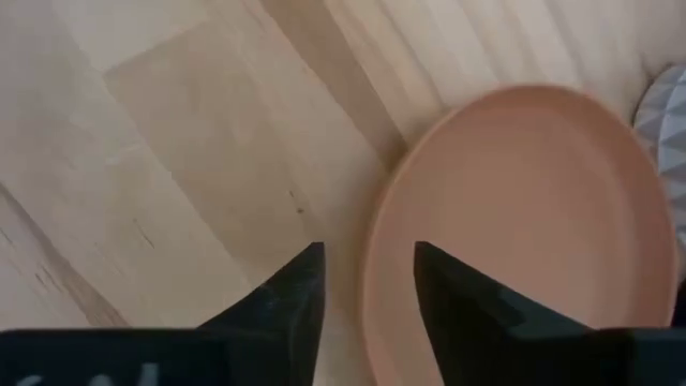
As the crow flies, the spot at (167, 74) to the tan plate at (515, 214) is 17.9 centimetres.
From where the picture was taken, the tan plate at (515, 214) is about 18.8 centimetres away.
The range from the camera to the spot at (534, 104) is 17.9 centimetres.
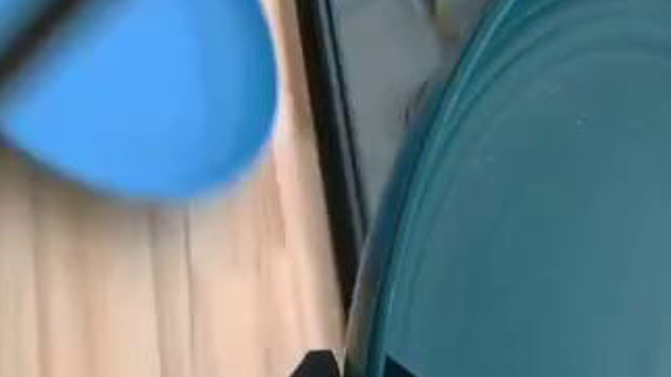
As the crow flies, the dark teal plate at (669, 213) to the spot at (330, 113) is 28.4 centimetres.
From where the picture was taken, the spot at (307, 153) is about 41.2 centimetres away.
The range from the camera to the dark teal plate at (669, 213) is 16.0 centimetres.
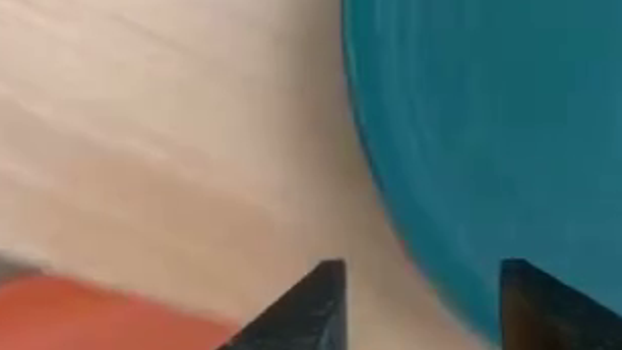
As the crow flies, the spot at (503, 202) to the spot at (488, 180) is 0.7 centimetres.
From where the picture was taken, the spot at (348, 226) is about 17.3 centimetres away.
The range from the camera to the spot at (503, 202) is 17.8 centimetres.
